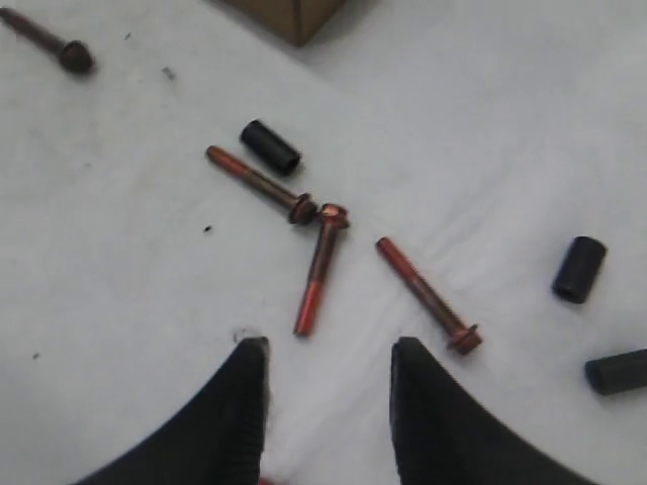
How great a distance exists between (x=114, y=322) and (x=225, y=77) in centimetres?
15.9

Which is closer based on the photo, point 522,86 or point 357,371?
point 357,371

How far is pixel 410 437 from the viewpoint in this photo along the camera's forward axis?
8.3 centimetres

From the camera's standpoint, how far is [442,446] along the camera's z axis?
0.227ft

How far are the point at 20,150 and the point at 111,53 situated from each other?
0.081 m

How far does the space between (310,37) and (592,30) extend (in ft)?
0.607

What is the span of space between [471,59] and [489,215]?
10.6cm

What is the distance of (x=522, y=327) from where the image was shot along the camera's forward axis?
262mm

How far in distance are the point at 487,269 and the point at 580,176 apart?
0.270 feet

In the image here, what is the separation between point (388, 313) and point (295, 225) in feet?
0.233

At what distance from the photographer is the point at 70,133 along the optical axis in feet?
0.965

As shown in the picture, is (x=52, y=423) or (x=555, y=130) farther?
(x=555, y=130)

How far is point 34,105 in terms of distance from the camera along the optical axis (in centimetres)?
30.0

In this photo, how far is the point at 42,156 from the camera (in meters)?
0.289

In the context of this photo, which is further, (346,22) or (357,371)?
(346,22)

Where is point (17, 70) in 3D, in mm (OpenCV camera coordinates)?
(-194, -93, 307)

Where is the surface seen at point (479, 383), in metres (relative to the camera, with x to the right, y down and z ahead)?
(0.078, 0.084, 0.253)

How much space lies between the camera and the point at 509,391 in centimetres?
25.2

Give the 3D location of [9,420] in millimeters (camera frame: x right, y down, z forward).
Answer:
(-159, 101, 245)

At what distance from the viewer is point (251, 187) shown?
11.13 inches

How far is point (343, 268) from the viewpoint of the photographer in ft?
0.887
